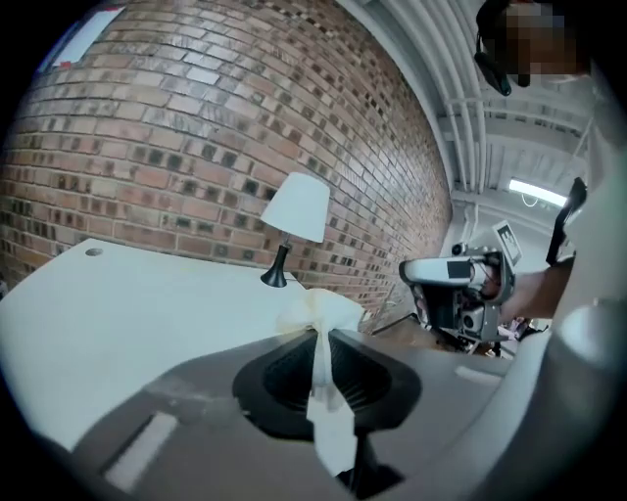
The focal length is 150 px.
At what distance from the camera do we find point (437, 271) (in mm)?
135

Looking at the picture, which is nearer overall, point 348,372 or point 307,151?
point 348,372

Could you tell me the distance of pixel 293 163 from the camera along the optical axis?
0.51 m

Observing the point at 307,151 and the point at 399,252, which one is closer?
the point at 307,151

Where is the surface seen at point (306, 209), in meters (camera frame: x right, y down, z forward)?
(-0.034, -0.126, 0.402)

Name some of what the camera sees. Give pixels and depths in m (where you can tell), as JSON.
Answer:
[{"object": "white-shaded lamp", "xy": [296, 212], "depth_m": 0.394}, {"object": "white tissue", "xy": [325, 309]}]

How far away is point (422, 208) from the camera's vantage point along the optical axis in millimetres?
1271

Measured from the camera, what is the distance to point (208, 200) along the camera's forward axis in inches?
15.75

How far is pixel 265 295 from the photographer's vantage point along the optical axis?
16.36 inches

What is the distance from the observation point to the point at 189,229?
1.294 ft

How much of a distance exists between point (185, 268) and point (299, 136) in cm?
60.5

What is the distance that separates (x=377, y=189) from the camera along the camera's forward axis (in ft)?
2.67

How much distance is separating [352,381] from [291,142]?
0.66m

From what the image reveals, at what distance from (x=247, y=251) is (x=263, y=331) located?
13.60 inches

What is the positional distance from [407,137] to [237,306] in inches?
54.39

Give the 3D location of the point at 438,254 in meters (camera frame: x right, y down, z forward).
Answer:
(2.203, -0.005, 2.296)

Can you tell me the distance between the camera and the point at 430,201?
134.4 cm

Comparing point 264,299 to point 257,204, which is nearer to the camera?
point 264,299
